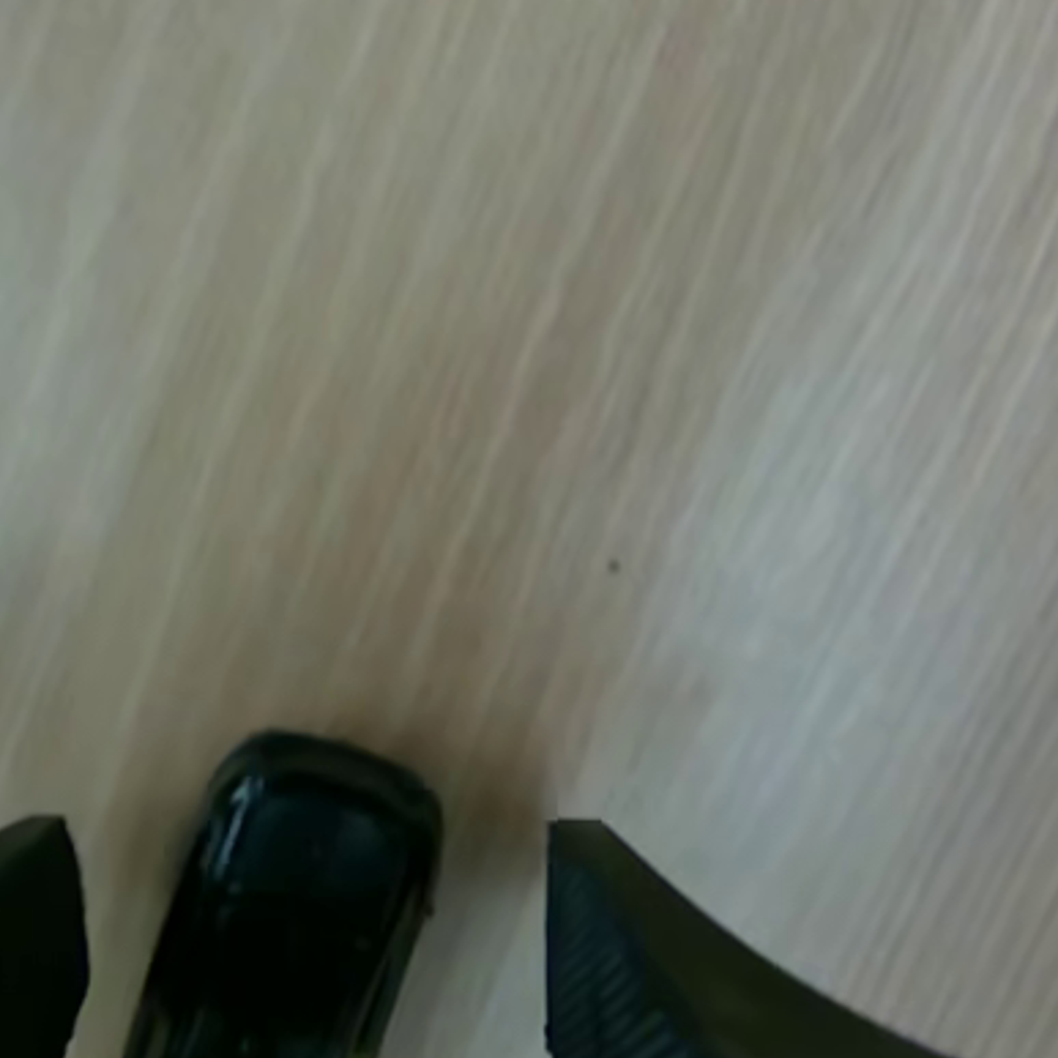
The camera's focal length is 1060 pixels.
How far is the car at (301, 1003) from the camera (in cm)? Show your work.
True size ≈ 2.7 cm
Opposite edges: (158, 952), (384, 1033)
Apparent size = √((384 − 158)² + (1033 − 952)²) = 240 px
Distance from the camera = focal length × true size / apparent size = 1060 × 2.7 / 240 = 11.9 cm
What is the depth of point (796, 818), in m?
0.135
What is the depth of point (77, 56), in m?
0.118
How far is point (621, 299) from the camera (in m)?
0.124
